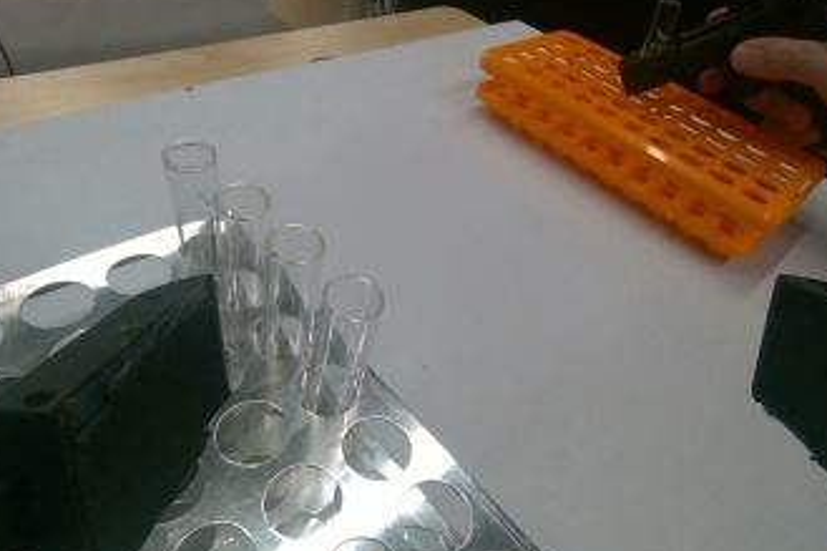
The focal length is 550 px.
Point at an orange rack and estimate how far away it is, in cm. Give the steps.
Location: (682, 154)
Edges: (484, 59), (787, 216)
Apparent size = sqrt((787 - 484)**2 + (216 - 59)**2) = 341 px
True size ~ 23.4 cm
Depth = focal length * true size / apparent size = 550 * 23.4 / 341 = 37.7 cm
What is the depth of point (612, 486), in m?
0.230
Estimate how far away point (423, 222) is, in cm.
33.3
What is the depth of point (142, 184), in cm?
31.1
